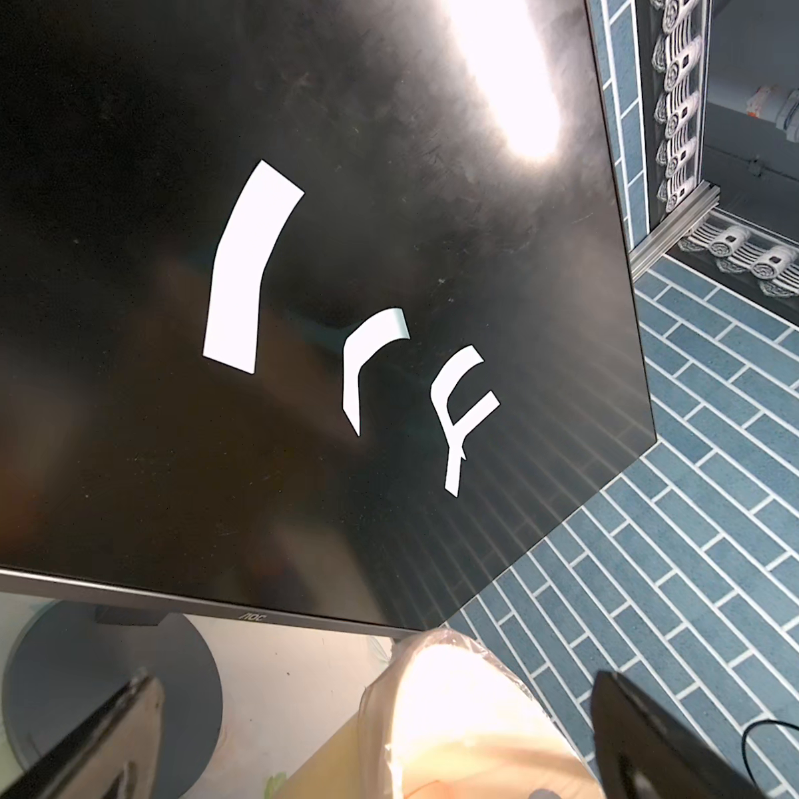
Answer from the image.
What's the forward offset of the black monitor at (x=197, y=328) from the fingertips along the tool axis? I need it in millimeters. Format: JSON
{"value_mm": 122}
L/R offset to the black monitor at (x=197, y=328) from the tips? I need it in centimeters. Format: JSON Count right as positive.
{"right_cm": -7.5}
